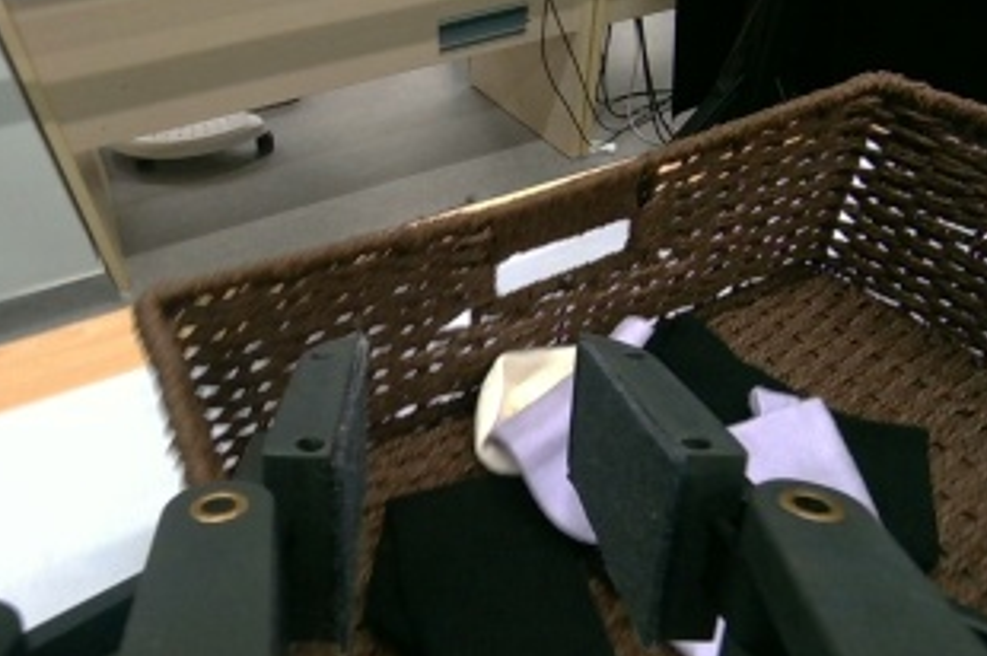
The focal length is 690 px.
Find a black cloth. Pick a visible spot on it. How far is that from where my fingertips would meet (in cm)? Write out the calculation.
Where the fingertips would meet: at (461, 393), depth ≈ 11.2 cm
Black cloth: at (479, 606), depth ≈ 26.2 cm
Ahead = object depth − fingertip depth = 26.2 − 11.2 = 15.0 cm
Right of the fingertips ≈ 2.1 cm
Down from the fingertips ≈ 9.0 cm
Total distance = √(ahead² + right² + down²) = √(15.0² + 2.1² + 9.0²) = 17.6 cm
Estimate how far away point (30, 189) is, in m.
1.322
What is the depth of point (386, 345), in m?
0.321
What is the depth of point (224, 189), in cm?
184.2
